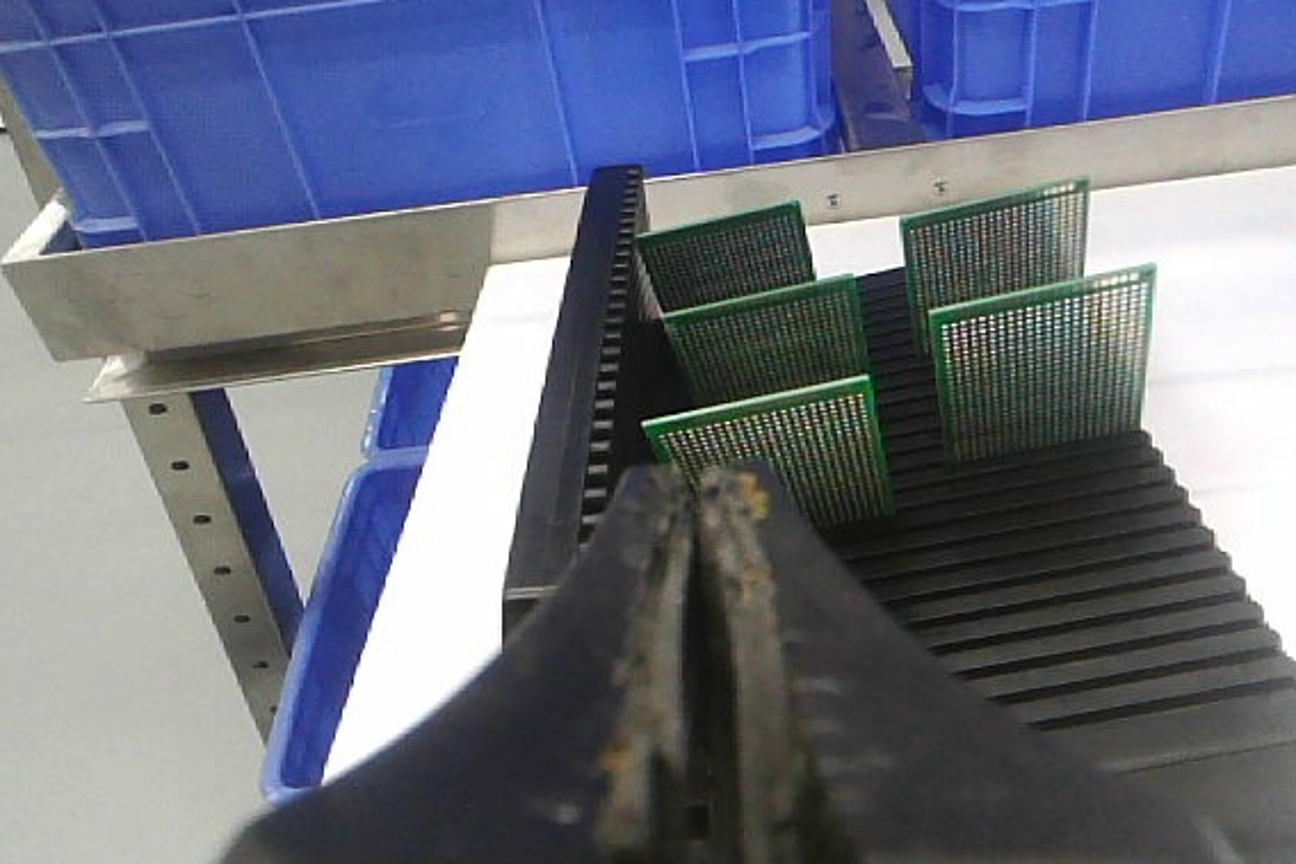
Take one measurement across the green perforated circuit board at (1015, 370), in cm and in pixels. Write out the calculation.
Real span ≈ 6.3 cm
Edges: (939, 385), (1148, 346)
Span in pixels = √((1148 - 939)² + (385 - 346)²) = 213 px
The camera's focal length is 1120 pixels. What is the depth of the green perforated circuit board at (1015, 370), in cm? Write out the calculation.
Distance = focal length × real span / span in pixels = 1120 × 6.3 / 213 = 33.1 cm
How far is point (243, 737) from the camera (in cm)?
129.5
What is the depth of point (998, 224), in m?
0.369
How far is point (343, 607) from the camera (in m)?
0.945
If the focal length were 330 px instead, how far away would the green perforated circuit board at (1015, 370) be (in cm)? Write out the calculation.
Distance = focal length × real span / span in pixels = 330 × 6.3 / 213 = 9.8 cm
